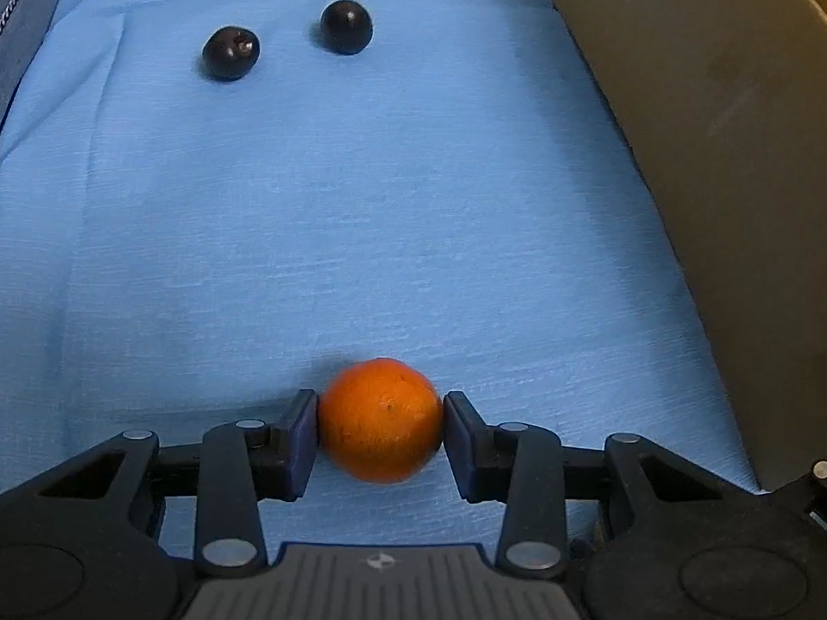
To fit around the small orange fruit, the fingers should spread 34 mm.
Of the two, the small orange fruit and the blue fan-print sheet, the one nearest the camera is the small orange fruit.
